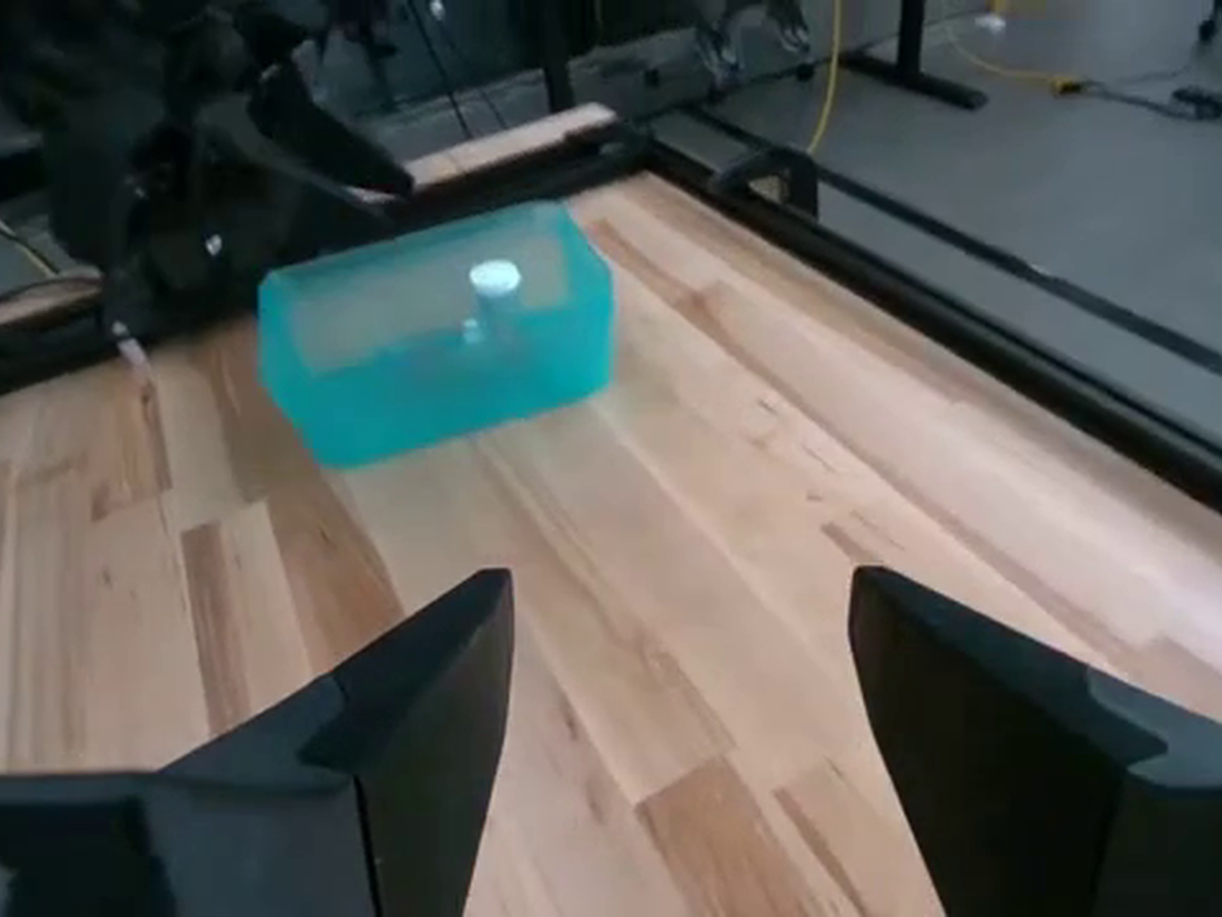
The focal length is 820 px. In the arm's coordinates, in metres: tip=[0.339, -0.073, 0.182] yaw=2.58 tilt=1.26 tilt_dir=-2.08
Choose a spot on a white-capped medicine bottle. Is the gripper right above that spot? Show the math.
White-capped medicine bottle: pixel (492, 284)
Where the gripper would land: below the image
Offset right in the image ≈ -0.094 m
Offset up in the image ≈ 0.330 m
Image right, in the arm's axes = (cos(yaw), sin(yaw)) = (cos(2.58), sin(2.58)) = (-0.846, 0.533)
Image up, in the arm's axes = (-sin(yaw), cos(yaw)) = (-0.533, -0.846)
Move = offset right × image right + offset up × image up = -0.094 × (-0.846, 0.533) + 0.330 × (-0.533, -0.846) = (-0.096, -0.329) m
New position = tip + move = (0.339, -0.073) + (-0.096, -0.329) = (0.243, -0.402) m
Length of the move = √((-0.096)² + (-0.329)²) = 0.343 m
Lined up (within 0.02 m)? 0.343 ≥ 0.02, so no
